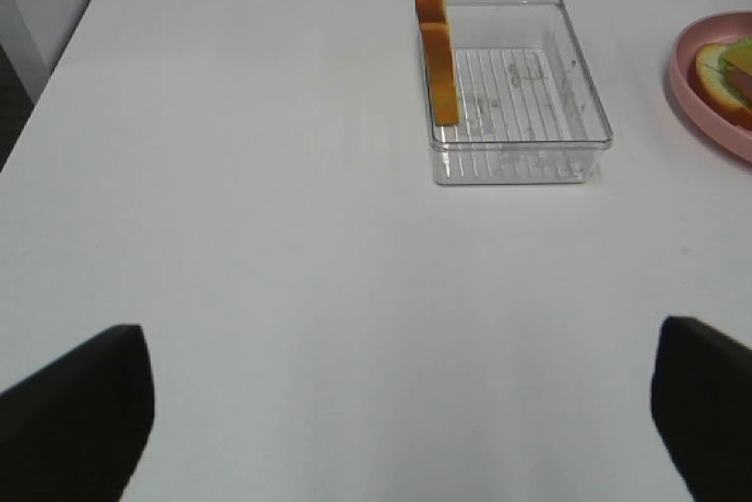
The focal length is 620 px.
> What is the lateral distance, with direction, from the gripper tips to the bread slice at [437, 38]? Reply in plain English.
Just about 3.1 centimetres to the right.
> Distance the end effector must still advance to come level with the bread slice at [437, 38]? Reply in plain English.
Still 36.9 centimetres.
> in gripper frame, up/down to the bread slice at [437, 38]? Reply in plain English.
Roughly 2.1 centimetres up.
